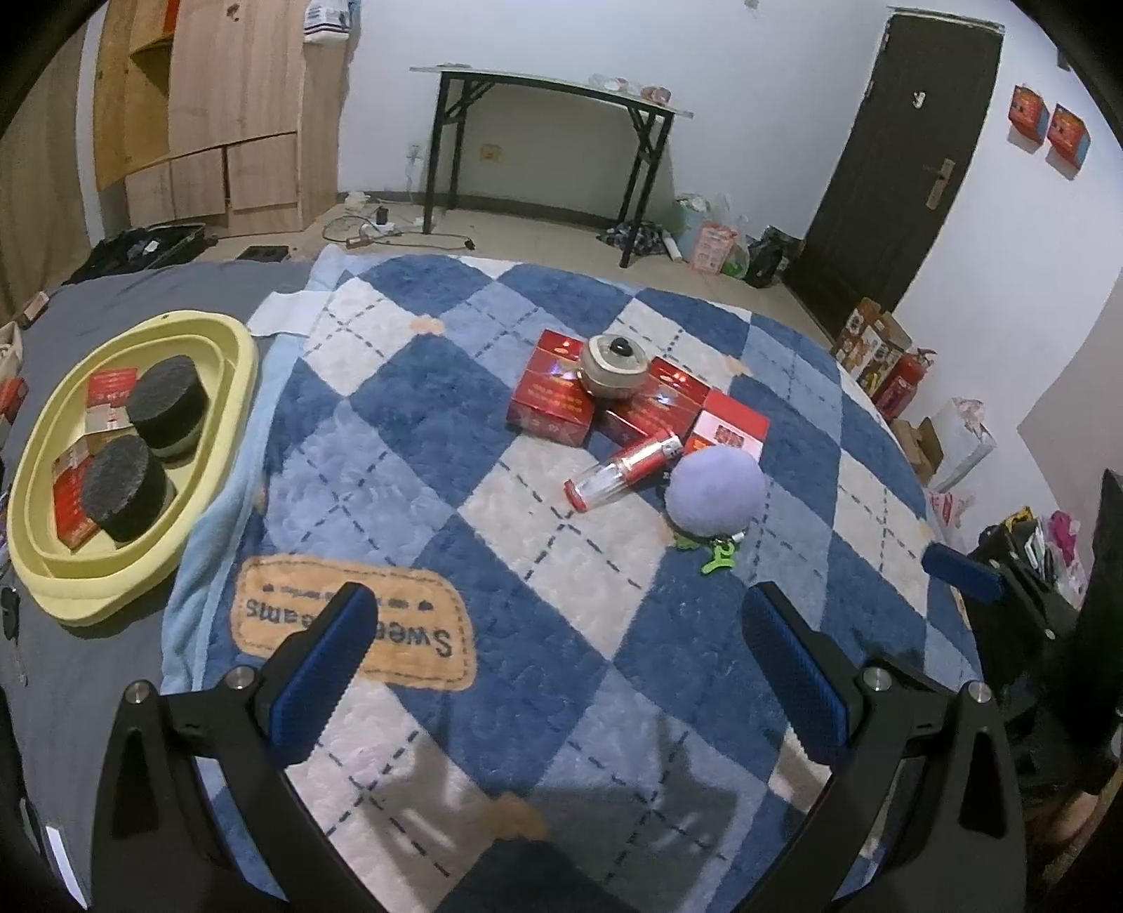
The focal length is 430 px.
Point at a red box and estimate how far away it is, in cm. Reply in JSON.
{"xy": [552, 404], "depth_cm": 27.4}
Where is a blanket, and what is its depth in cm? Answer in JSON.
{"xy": [559, 720], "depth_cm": 18.2}
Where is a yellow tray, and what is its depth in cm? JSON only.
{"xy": [220, 359], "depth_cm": 24.4}
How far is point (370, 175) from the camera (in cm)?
153.7
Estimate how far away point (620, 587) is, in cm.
23.5
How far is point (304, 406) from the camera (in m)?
0.255
